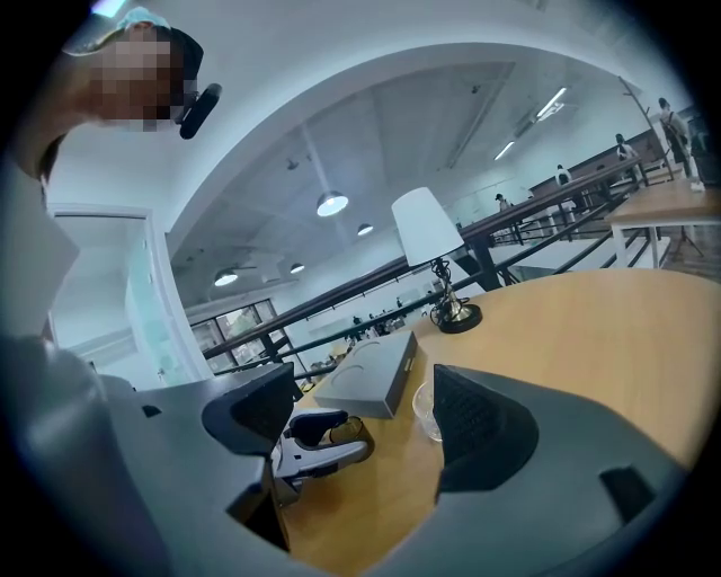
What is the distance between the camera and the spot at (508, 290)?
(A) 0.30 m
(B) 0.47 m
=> (B)
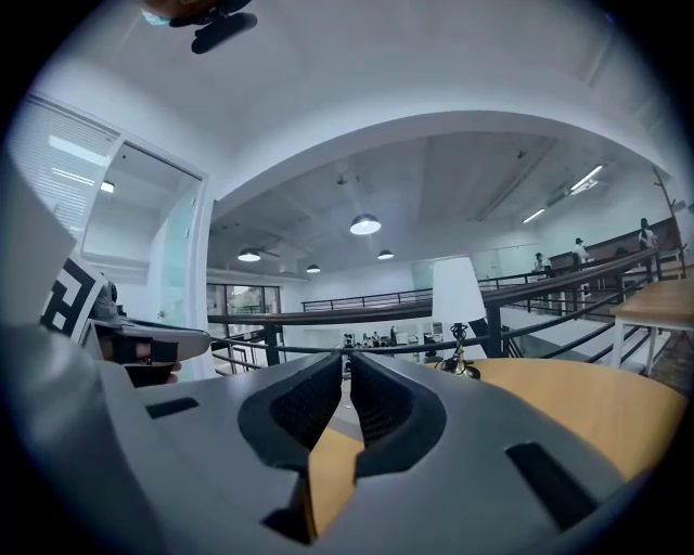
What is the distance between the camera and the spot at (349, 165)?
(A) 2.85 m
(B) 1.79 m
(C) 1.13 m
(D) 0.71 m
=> (A)
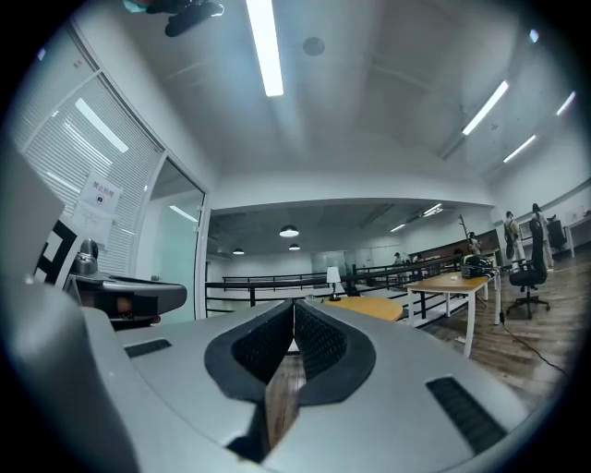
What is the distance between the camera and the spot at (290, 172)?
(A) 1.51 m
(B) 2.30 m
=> (B)
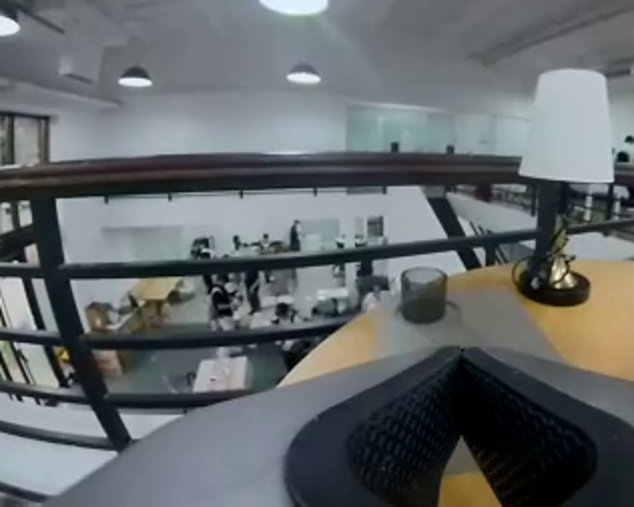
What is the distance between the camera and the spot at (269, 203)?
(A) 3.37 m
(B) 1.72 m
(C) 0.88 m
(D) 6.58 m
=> (D)
